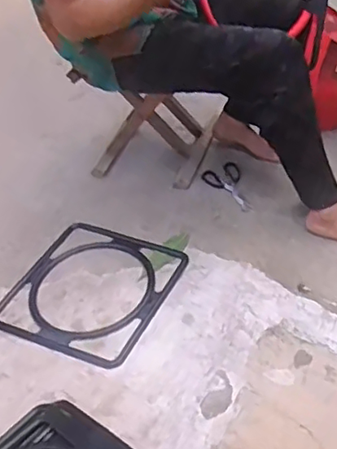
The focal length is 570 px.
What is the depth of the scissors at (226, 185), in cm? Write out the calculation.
Opposite edges: (202, 172), (250, 208)
True size across the line of sight ≈ 15.3 cm
Apparent size = √((250 − 202)² + (208 − 172)²) = 60 px
Distance from the camera = focal length × true size ÷ apparent size = 570 × 15.3 ÷ 60 = 145.3 cm
